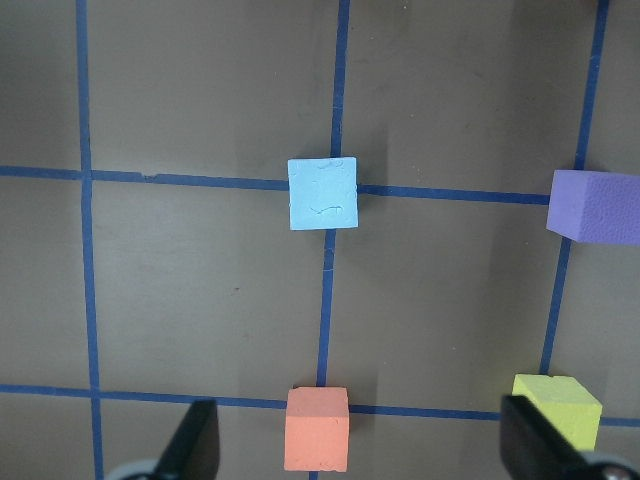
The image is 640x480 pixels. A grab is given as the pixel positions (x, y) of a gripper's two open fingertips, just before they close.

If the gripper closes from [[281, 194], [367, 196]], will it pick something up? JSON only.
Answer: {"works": true}

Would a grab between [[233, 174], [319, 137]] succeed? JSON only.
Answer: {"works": false, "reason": "slips"}

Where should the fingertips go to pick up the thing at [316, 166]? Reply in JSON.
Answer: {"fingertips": [[281, 191], [365, 190]]}

